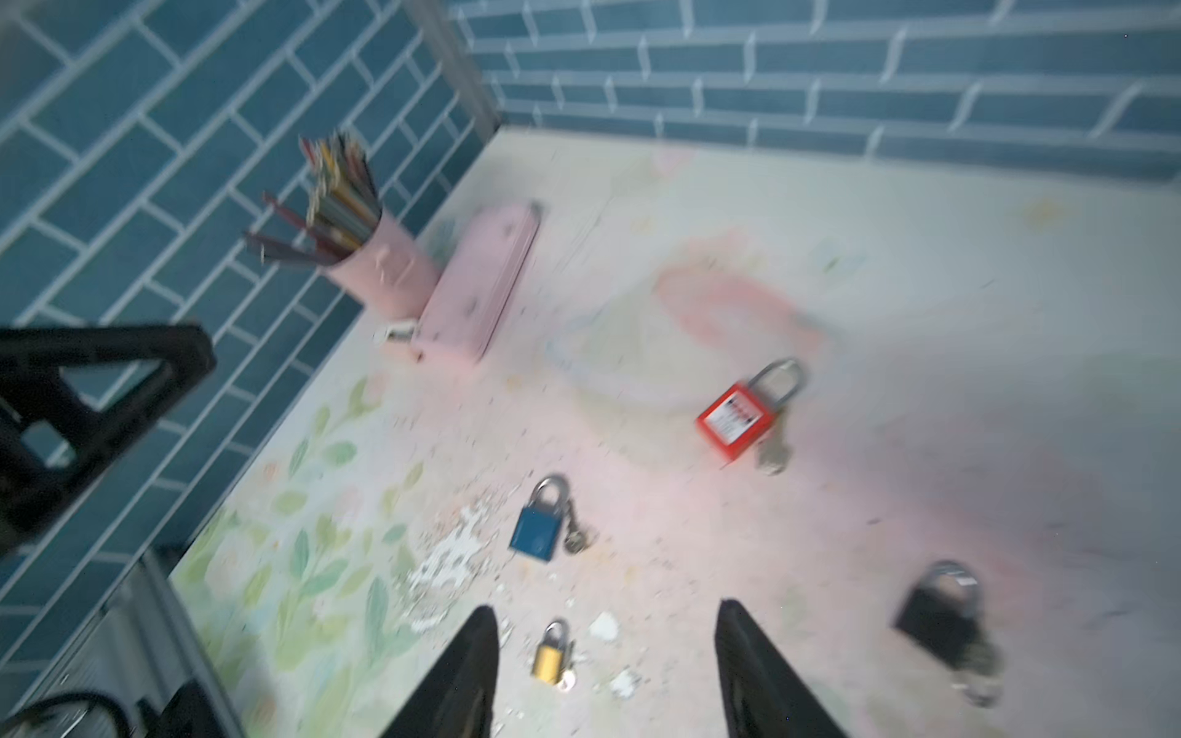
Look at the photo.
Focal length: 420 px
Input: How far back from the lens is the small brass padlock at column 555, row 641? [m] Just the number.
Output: 0.316
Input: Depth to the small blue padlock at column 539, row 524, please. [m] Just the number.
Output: 0.345
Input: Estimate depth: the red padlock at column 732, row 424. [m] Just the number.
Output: 0.319
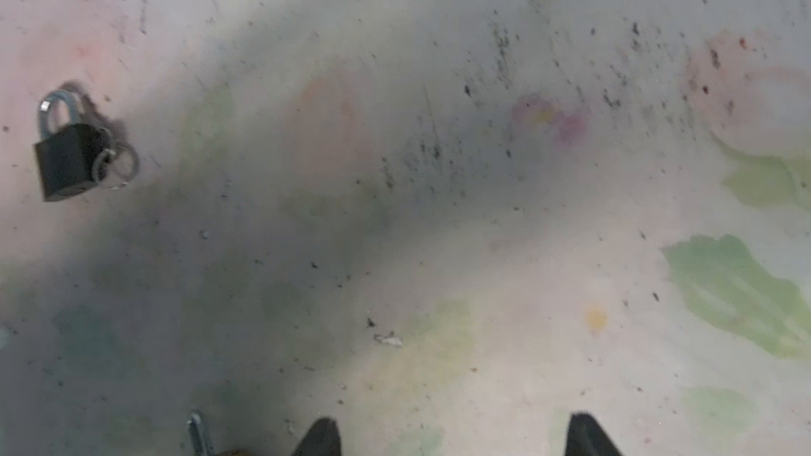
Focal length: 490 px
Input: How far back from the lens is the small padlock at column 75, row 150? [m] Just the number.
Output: 0.238
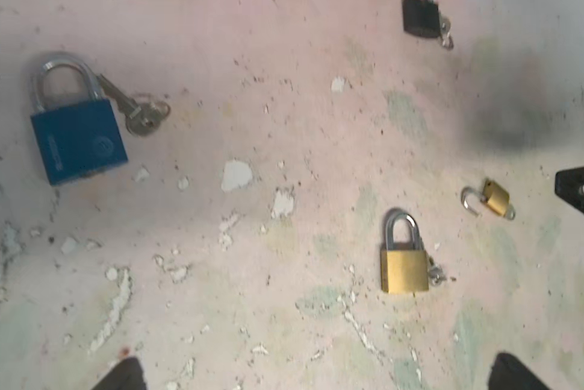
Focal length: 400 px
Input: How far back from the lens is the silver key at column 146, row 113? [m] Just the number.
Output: 0.240
